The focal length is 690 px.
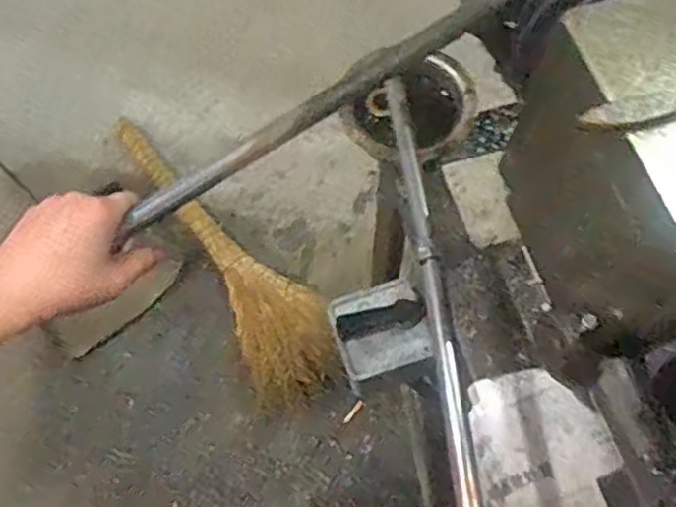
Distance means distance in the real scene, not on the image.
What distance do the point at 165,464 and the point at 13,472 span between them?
30.8 centimetres

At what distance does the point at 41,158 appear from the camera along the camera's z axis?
158.8cm

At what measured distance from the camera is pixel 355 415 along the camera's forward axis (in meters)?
1.328

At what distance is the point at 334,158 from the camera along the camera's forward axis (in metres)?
1.505

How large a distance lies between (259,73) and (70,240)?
151.3cm

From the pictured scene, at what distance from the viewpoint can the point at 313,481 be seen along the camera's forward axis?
1.301 meters

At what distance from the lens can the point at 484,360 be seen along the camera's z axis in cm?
64.7

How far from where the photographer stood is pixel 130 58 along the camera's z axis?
158.0 cm

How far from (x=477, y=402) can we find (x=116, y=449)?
94.8 centimetres

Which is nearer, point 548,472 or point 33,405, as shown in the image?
point 548,472

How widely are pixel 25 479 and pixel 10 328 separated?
43.10 inches

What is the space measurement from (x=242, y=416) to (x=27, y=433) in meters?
0.431

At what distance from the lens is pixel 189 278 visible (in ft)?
4.697

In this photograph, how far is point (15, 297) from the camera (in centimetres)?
41.1

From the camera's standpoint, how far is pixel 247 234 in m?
1.536

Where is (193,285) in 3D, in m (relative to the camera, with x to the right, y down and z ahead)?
(-0.301, 0.068, 1.425)

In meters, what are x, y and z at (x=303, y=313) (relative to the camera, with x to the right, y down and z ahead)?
(-0.069, 0.120, 1.370)

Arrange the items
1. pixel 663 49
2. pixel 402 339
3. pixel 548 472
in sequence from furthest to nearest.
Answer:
1. pixel 402 339
2. pixel 548 472
3. pixel 663 49

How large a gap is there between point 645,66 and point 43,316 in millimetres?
394

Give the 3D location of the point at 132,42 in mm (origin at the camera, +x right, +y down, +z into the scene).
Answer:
(-476, -488, 1588)

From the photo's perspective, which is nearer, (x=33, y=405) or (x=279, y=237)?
(x=33, y=405)

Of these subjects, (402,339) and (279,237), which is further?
(279,237)

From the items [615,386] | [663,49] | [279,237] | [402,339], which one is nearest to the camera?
[663,49]
